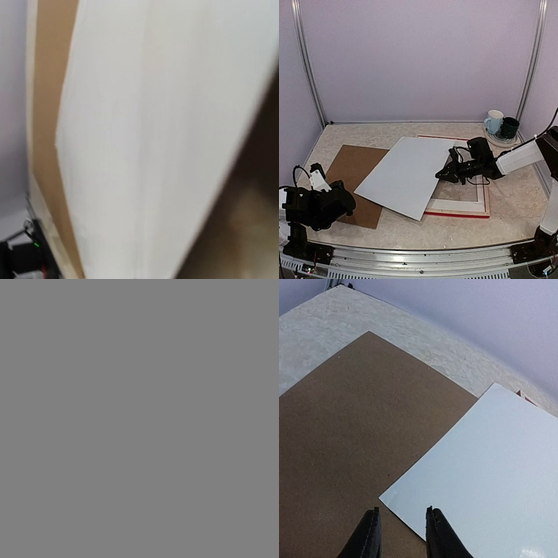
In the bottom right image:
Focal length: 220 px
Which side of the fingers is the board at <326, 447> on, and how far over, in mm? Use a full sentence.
The left-right offset of the board at <326, 447> with respect to the end effector is 84 millimeters to the left.
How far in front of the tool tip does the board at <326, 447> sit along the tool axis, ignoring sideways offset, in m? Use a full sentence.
For the fingertips to be even with the board at <326, 447>, the arm must advance 0.131 meters.
